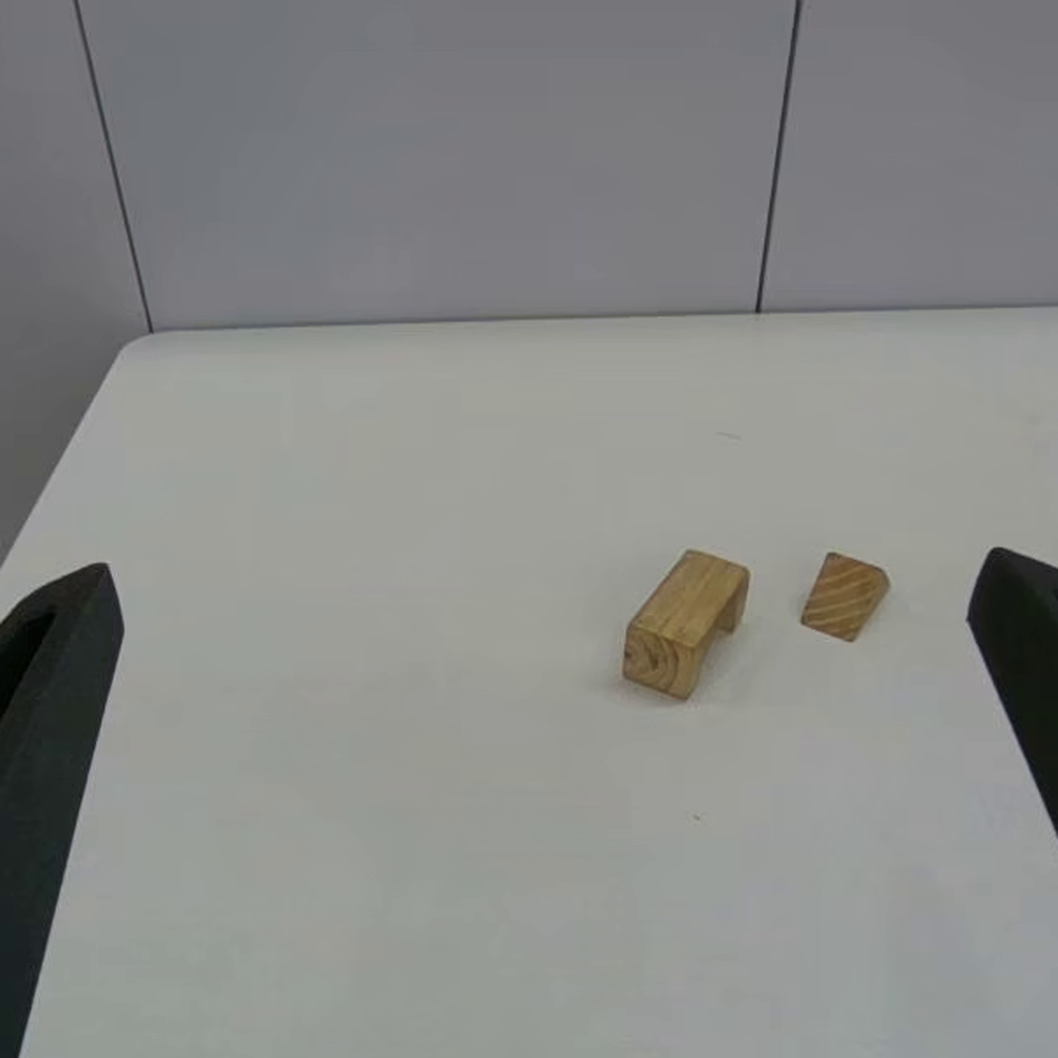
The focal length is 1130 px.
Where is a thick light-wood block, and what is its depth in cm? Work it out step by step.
Pixel: (698, 597)
Opposite edges: (642, 684), (726, 561)
Size in the image = √((726 - 642)² + (684 - 561)²) = 149 px
Physical size ≈ 6.5 cm
Depth = focal length × physical size / size in the image = 1130 × 6.5 / 149 = 49.3 cm
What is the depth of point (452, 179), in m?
0.675
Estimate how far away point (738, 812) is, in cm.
41.5
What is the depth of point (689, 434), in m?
0.617
